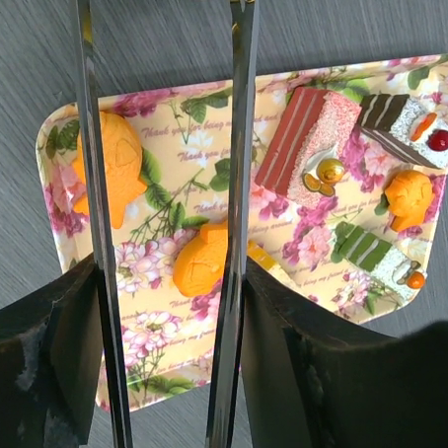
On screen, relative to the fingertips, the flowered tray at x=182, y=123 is higher.
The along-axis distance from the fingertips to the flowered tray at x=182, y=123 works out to 10cm.
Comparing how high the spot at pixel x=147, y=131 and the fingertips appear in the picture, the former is higher.
